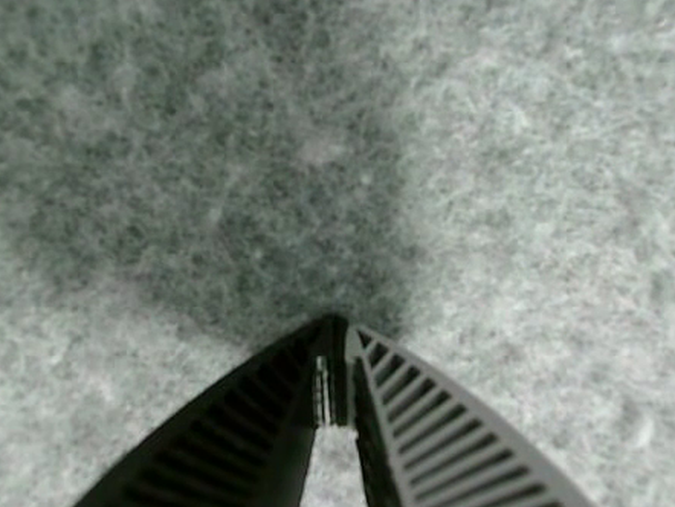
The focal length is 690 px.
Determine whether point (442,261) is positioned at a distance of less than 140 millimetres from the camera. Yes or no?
Yes
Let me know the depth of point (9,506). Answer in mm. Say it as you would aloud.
One hundred thirty-one millimetres
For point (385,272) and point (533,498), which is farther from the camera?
Point (385,272)
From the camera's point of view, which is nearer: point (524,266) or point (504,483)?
Point (504,483)
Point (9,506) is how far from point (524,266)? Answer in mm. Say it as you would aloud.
One hundred three millimetres
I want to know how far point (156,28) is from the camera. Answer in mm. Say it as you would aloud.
One hundred five millimetres
